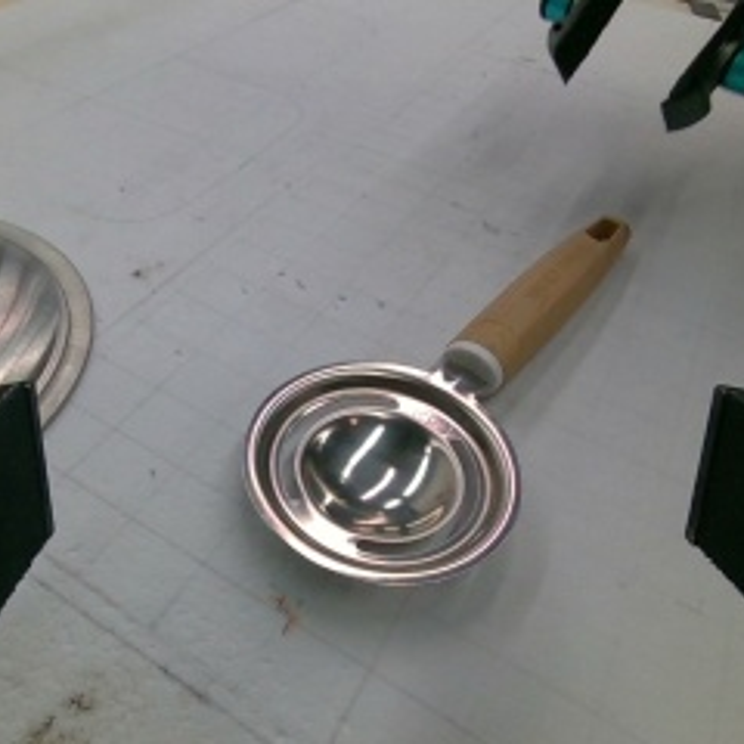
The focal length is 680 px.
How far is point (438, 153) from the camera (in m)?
0.328
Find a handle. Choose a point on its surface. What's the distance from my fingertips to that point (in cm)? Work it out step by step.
Where the fingertips would meet: pixel (358, 416), depth: about 11.4 cm
Handle: pixel (516, 323), depth: about 21.1 cm
Forward = object depth - fingertip depth = 21.1 - 11.4 = 9.7 cm
Right of the fingertips: about 5.8 cm
Down from the fingertips: about -2.3 cm
Straight-line distance = sqrt(forward^2 + right^2 + down^2) = sqrt(9.7^2 + 5.8^2 + (-2.3)^2) = 11.5 cm
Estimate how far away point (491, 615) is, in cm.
16.3
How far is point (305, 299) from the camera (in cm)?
24.2
